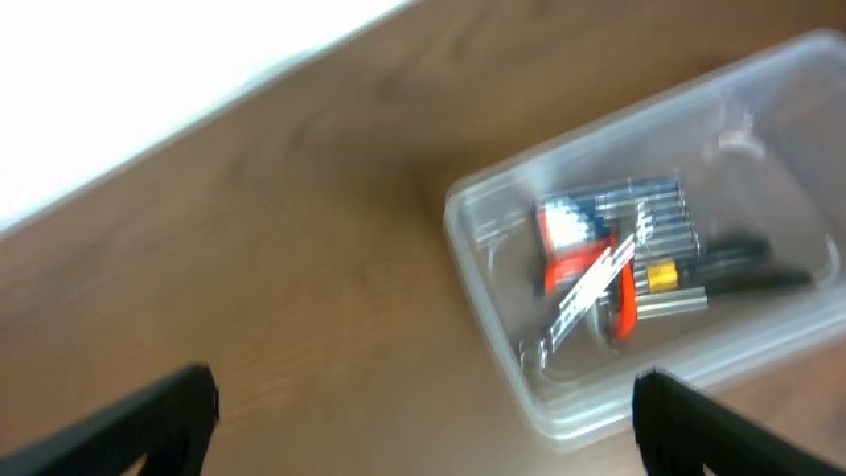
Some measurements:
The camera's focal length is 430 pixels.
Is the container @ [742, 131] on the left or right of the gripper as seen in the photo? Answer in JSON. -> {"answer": "right"}
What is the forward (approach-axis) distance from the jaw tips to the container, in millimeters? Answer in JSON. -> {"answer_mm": 331}
